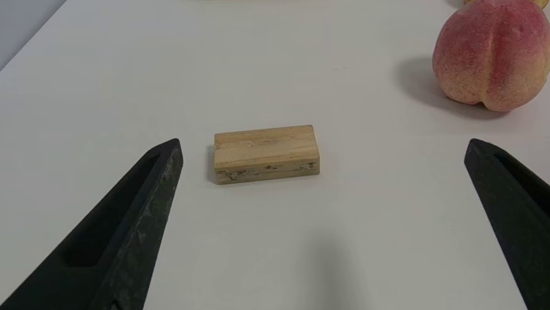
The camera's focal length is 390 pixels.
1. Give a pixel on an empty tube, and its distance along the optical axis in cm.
This image doesn't seem to have an empty tube in it.
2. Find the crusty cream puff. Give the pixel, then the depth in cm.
I don't see a crusty cream puff.
